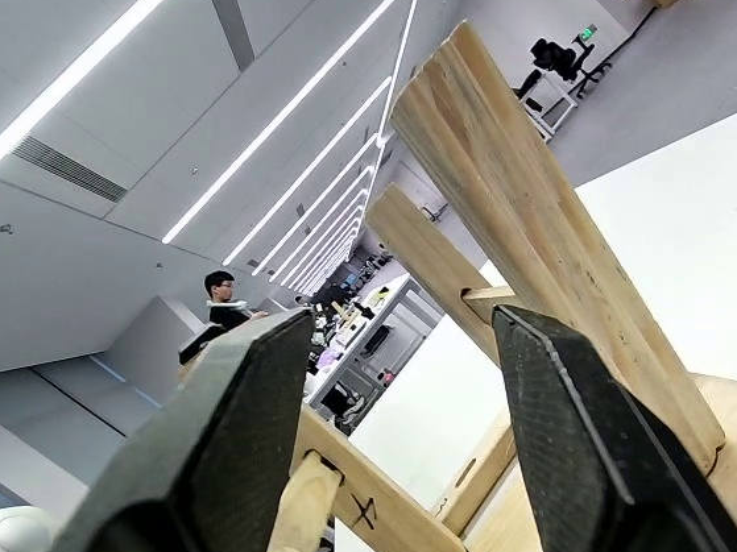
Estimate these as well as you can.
Q: Which one's nearer, the surface at [541, 187] or the surface at [265, 333]?
A: surface at [265, 333]
Q: Please report the distance between the lens and the surface at [678, 262]. (Unit: cm) Number only.
A: 32.4
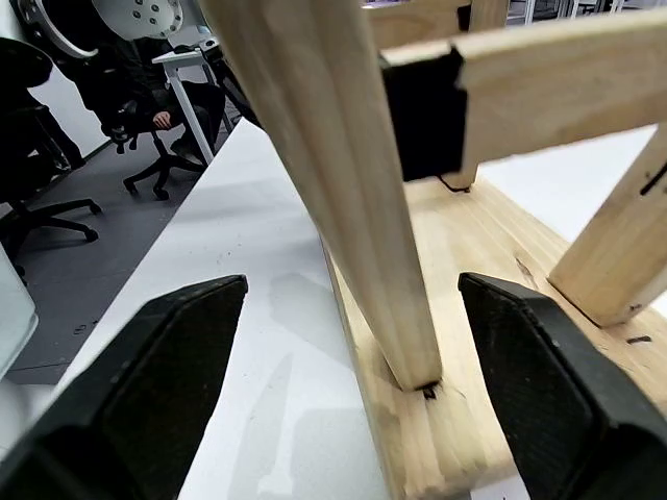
Q: Which one's nearer, the surface at [387, 330] or the surface at [202, 400]?
A: surface at [202, 400]
Q: Please report the distance between the lens and the surface at [477, 207]. (Unit: cm) Number only.
A: 25.3
